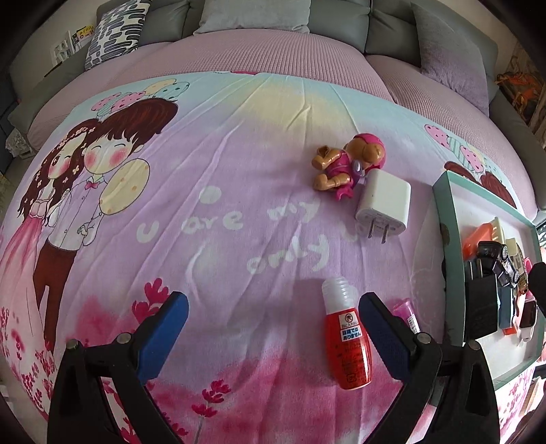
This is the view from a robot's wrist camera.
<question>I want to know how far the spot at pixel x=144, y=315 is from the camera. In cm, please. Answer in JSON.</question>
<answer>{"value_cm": 12.2}</answer>
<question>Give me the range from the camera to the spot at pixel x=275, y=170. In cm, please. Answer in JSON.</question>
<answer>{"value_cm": 17.7}</answer>
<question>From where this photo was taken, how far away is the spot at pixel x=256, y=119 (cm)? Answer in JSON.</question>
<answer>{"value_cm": 20.4}</answer>
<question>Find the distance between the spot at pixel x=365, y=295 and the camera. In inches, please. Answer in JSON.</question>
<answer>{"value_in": 4.0}</answer>
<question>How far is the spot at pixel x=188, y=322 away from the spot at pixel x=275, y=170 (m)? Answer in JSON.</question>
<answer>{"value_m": 0.140}</answer>
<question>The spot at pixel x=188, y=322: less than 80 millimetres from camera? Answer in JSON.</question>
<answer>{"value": false}</answer>
